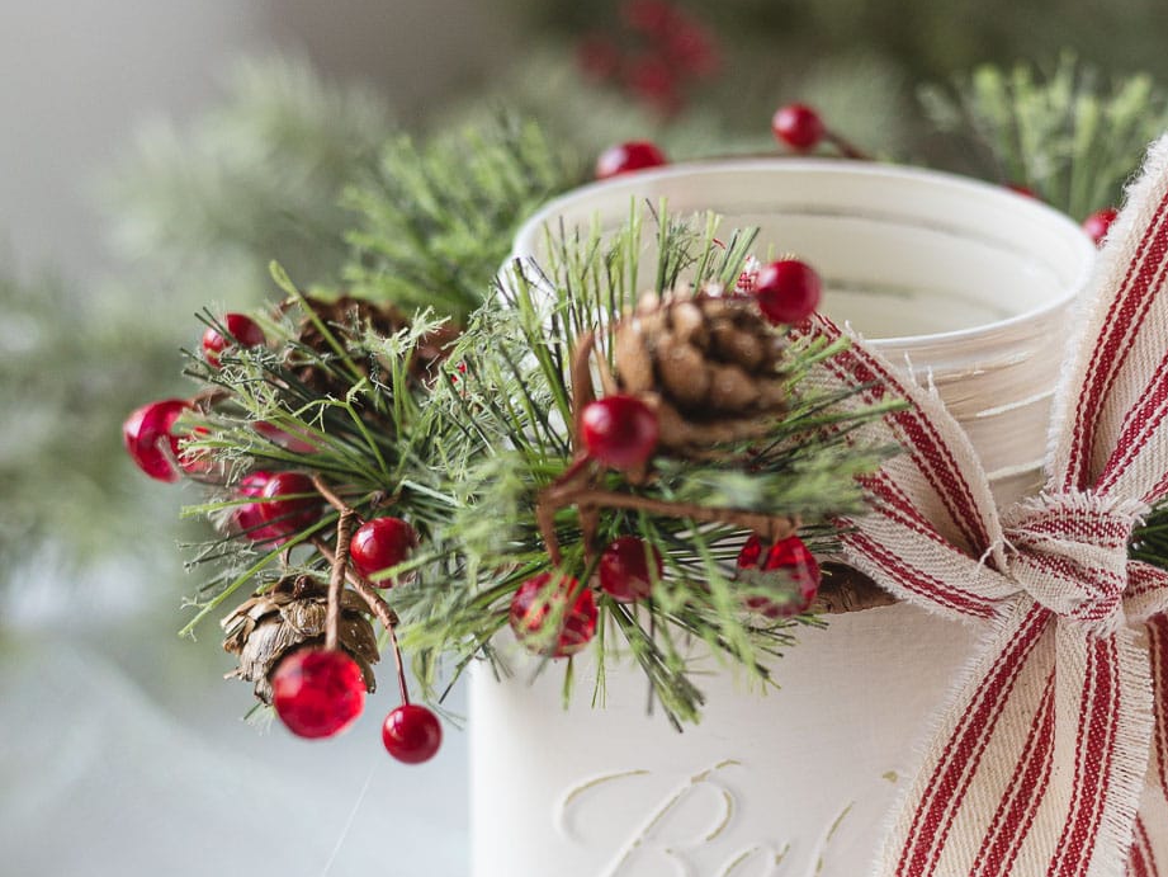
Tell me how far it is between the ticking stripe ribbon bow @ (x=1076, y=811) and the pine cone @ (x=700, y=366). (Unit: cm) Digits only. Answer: 10.0
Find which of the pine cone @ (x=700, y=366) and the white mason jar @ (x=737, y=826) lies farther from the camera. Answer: white mason jar
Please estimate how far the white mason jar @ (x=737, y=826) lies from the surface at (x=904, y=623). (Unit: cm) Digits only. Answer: 4.1
